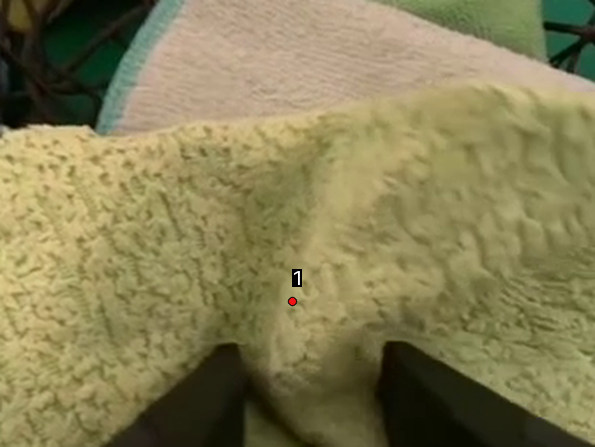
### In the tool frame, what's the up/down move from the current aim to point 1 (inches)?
0.7 inches up

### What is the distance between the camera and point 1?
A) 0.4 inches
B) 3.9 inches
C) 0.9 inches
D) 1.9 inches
B) 3.9 inches

